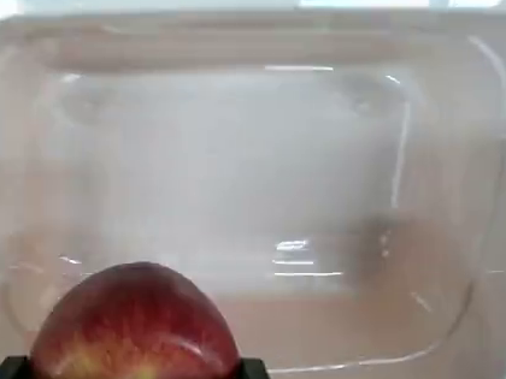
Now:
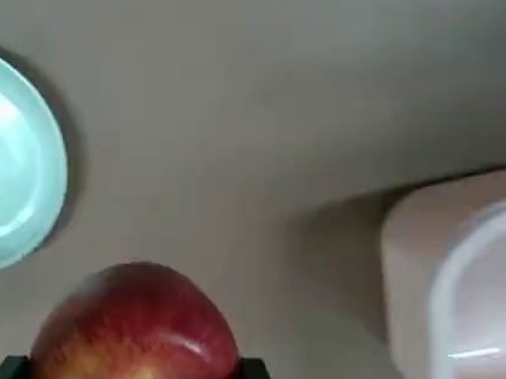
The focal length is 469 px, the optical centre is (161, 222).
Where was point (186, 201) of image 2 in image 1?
out of view
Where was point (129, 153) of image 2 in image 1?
out of view
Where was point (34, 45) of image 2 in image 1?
out of view
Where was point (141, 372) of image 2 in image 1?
moved
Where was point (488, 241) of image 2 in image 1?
out of view
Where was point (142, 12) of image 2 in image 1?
out of view
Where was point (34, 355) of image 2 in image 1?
on the gripper
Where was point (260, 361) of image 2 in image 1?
on the gripper
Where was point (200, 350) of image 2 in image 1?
moved
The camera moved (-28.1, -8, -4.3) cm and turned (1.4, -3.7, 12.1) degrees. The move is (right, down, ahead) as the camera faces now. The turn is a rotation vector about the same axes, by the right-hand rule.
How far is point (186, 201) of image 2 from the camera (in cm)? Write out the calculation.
Same point in image 1: out of view, so can't triangulate
Depth by eye ≈ 41.6 cm
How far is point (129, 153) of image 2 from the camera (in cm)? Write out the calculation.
Same point in image 1: out of view, so can't triangulate
Depth by eye ≈ 40.7 cm
